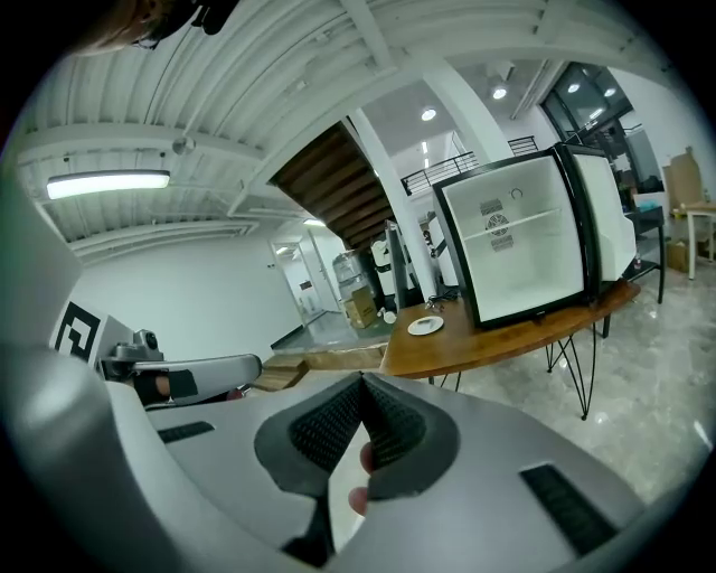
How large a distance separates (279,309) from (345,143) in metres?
3.79

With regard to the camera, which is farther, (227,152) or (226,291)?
(226,291)

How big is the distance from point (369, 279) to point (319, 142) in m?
2.44

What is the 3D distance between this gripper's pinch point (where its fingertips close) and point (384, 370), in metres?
0.61

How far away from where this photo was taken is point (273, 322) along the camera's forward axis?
12.374ft

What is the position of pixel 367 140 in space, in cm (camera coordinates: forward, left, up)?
(169.3, -11.6, 183.7)

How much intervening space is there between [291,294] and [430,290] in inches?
146.65

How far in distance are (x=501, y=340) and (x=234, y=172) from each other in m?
3.58

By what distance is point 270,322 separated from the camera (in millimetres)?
3694

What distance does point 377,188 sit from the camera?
10.081ft

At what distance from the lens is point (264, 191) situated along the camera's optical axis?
259.2 cm

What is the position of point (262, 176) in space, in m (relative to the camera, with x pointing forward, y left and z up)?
(2.183, 1.516, 1.793)

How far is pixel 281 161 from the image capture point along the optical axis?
207.9 cm

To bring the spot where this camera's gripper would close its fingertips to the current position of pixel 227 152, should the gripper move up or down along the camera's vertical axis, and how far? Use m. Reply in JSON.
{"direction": "up", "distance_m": 1.756}

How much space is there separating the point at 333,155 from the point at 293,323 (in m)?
3.89

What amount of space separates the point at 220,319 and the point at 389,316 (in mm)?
3187

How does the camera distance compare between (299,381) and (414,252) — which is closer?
(414,252)

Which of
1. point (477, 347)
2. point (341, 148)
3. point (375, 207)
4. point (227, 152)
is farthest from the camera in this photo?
point (375, 207)

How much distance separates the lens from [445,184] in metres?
0.53

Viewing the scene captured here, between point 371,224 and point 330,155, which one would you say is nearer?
point 330,155

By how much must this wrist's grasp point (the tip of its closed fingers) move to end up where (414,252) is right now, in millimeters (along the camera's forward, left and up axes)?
(1584, -593, 437)

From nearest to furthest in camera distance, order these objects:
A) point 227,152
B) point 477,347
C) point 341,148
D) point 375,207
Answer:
point 477,347 → point 227,152 → point 341,148 → point 375,207

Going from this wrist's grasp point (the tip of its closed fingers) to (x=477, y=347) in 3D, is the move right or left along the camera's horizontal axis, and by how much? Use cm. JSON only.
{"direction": "right", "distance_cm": 44.5}

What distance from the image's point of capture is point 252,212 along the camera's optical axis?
9.546ft

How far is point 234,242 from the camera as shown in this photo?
3.31 metres

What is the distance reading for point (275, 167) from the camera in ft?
7.03

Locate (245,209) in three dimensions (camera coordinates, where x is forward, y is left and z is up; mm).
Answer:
(2841, 2246, 1588)
